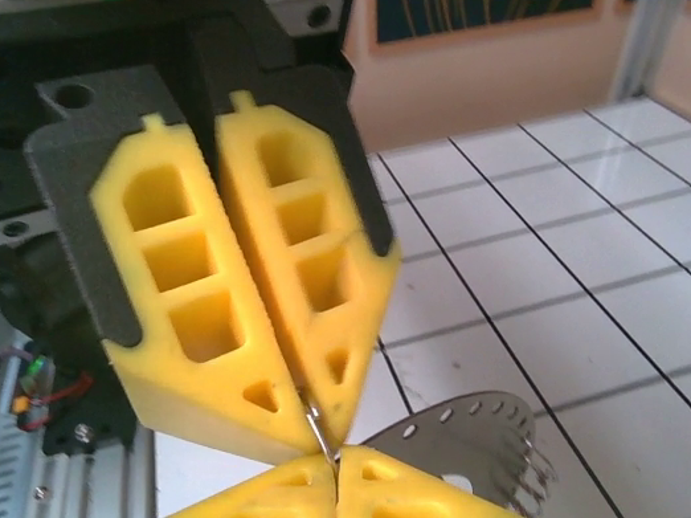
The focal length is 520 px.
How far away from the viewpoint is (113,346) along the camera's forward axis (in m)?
0.08

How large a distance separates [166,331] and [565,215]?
22.19 inches

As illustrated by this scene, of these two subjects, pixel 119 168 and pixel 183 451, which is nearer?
pixel 119 168

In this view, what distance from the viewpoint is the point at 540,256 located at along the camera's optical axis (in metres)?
0.53

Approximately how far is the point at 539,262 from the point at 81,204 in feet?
1.63

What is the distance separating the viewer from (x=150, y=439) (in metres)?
0.40

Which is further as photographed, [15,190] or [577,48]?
[577,48]

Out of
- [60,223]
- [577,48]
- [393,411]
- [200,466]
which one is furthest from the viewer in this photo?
[577,48]

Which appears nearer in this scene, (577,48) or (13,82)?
(13,82)

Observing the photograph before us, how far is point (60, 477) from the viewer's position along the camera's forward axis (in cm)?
37.5

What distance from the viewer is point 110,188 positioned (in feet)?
0.27

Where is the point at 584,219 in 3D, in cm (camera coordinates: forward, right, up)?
(56.8, 25.4, 4.2)

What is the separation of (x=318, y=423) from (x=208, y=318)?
0.03 metres

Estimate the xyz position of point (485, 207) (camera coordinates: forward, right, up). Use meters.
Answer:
(0.594, 0.156, 0.057)

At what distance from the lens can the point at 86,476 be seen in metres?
0.38

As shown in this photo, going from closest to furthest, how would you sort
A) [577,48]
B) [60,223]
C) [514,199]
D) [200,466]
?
[60,223] → [200,466] → [514,199] → [577,48]

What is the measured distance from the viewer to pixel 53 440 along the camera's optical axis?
39.2cm

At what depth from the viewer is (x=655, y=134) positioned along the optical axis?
0.69 meters

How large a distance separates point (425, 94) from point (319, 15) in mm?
643

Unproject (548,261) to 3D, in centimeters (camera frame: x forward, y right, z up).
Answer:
(52.2, 20.0, -0.3)

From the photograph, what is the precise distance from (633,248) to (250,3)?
1.717ft

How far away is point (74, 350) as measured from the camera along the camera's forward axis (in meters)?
0.41

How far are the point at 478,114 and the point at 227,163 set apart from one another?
0.74 metres
